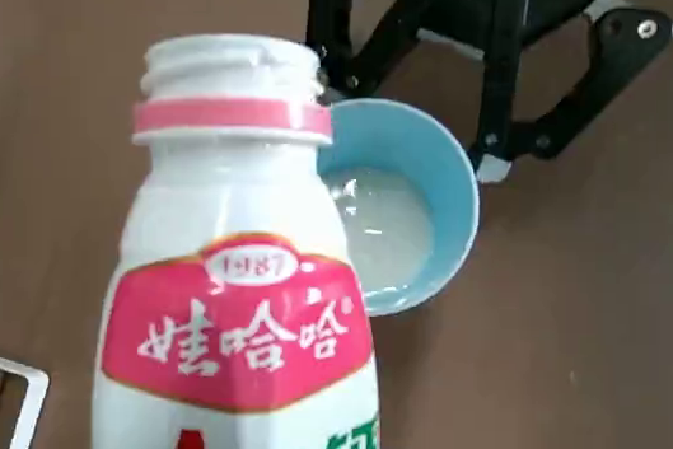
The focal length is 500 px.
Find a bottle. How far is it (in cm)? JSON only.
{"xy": [238, 370], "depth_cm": 8.2}
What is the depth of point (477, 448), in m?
0.233
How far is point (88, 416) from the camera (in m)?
0.257
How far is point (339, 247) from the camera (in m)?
0.096
